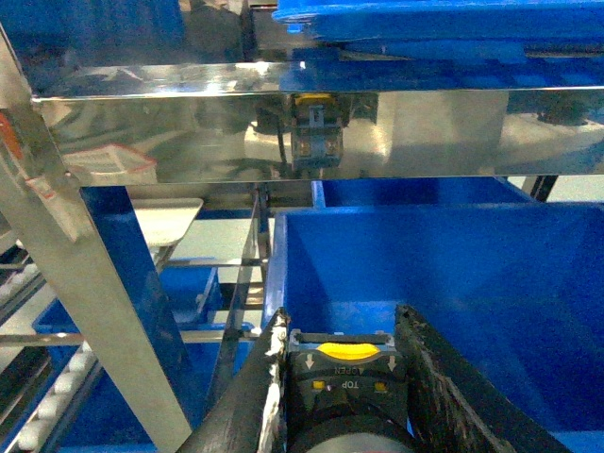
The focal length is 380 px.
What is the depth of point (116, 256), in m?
0.189
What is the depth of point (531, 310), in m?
0.595
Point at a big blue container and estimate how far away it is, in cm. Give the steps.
Pixel: (511, 193)
Endpoints: (312, 194), (518, 189)
Apparent span = sqrt((518 - 312)^2 + (194 - 189)^2) = 206 px
True span: about 35.8 cm
Distance from the camera = focal length * true span / apparent span = 380 * 35.8 / 206 = 66.0 cm
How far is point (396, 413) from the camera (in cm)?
8.2
